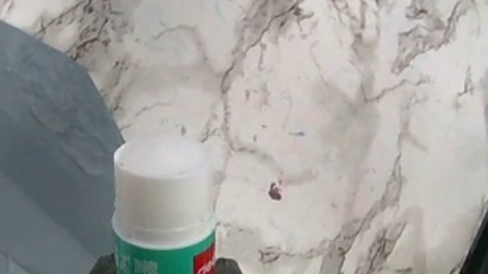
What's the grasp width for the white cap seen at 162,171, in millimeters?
16
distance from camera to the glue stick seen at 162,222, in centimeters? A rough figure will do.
10
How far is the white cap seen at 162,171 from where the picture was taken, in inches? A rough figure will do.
4
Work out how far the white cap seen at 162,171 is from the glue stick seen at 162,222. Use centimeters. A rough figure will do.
1
